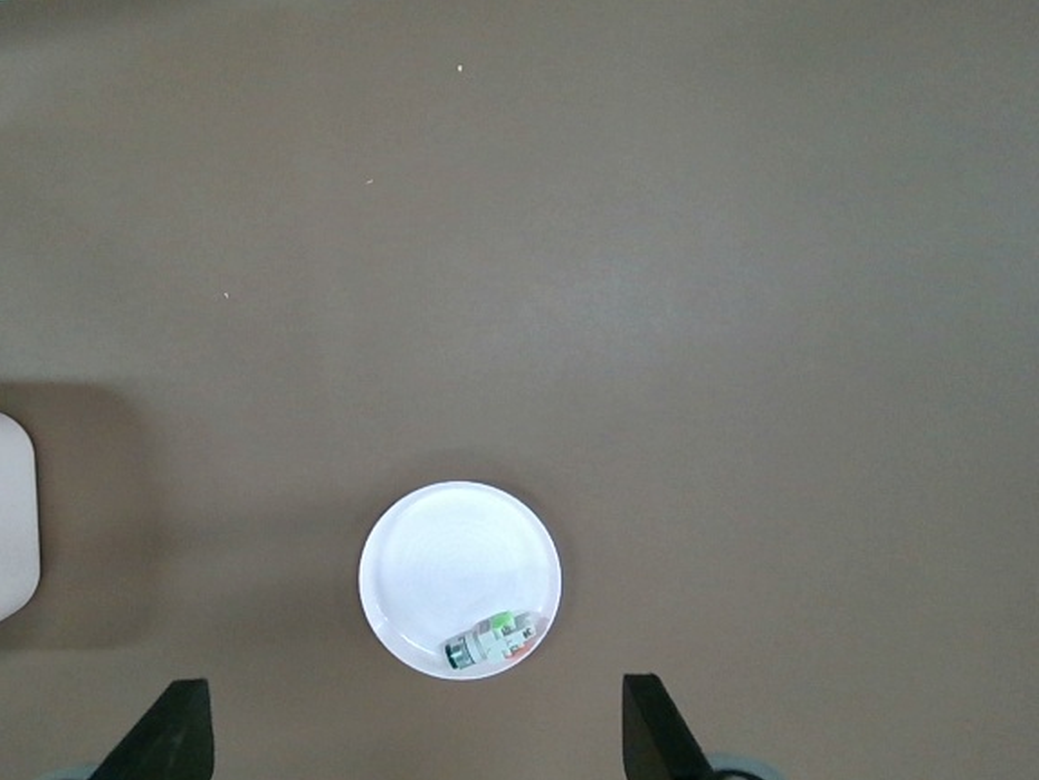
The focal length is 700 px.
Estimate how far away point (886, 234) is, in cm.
61.7
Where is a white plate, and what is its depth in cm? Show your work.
Pixel: (457, 554)
Opposite edges: (361, 580), (560, 580)
Size in the image = 560 - 361 = 199 px
Actual size ≈ 18.3 cm
Depth = focal length × actual size / size in the image = 700 × 18.3 / 199 = 64.4 cm
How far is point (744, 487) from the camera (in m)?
0.64
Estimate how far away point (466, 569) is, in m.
0.65
